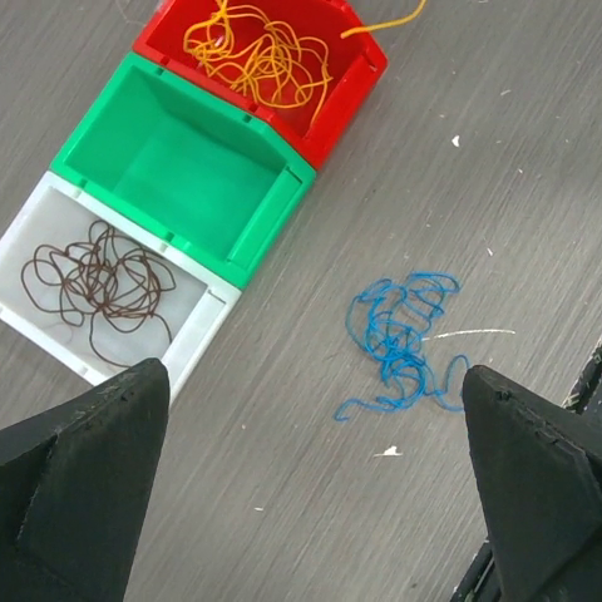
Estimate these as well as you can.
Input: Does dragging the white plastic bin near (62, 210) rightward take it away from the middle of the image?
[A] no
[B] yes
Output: A
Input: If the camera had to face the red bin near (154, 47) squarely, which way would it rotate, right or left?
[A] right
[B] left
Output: B
